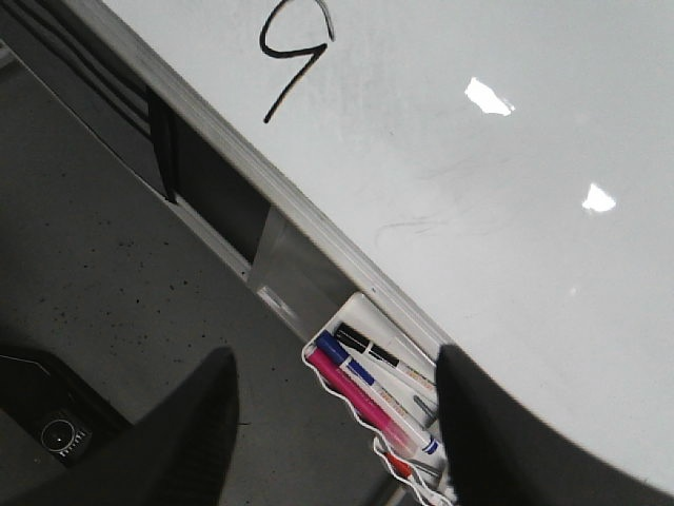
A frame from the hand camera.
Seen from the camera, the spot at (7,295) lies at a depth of 1031 mm.
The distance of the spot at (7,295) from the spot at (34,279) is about 54 mm.
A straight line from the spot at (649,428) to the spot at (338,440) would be 879 mm long.
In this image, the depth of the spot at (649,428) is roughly 300 mm.
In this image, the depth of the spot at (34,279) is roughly 1052 mm.
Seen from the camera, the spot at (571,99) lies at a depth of 261 mm.
